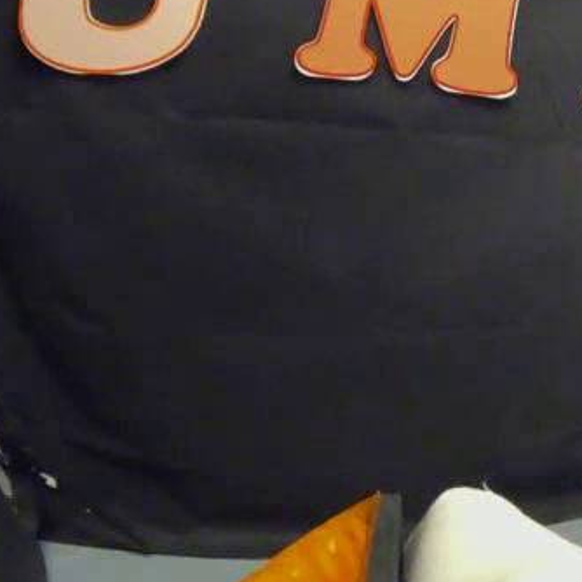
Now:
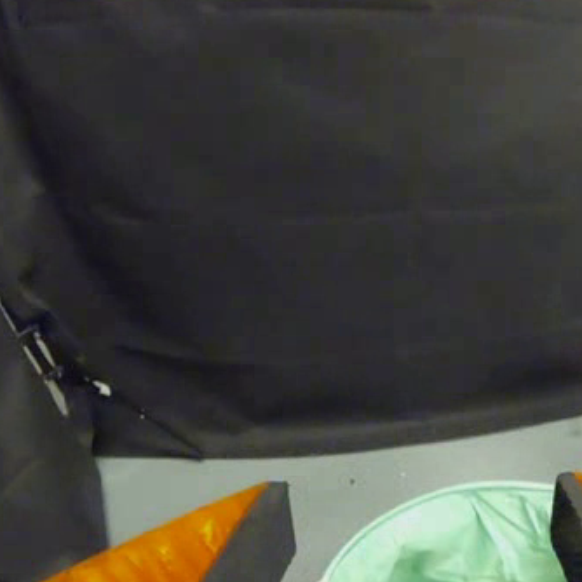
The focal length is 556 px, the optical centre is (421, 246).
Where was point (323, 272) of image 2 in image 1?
[274, 387]
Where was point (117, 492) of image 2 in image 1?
[62, 576]
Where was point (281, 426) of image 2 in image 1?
[228, 528]
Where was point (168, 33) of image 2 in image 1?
[129, 133]
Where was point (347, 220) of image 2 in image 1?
[301, 337]
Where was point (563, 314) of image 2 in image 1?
[521, 432]
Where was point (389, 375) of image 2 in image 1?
[340, 489]
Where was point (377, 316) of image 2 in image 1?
[329, 432]
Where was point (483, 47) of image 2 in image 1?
[447, 166]
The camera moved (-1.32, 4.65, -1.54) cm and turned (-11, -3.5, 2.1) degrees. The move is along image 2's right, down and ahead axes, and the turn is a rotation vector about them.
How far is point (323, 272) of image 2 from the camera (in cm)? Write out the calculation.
In image 1: (274, 387)
Lens distortion: too large to triangulate
Estimated depth ≈ 90.2 cm
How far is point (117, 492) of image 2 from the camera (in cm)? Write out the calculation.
In image 1: (62, 576)
Lens distortion: too large to triangulate
Estimated depth ≈ 95.1 cm
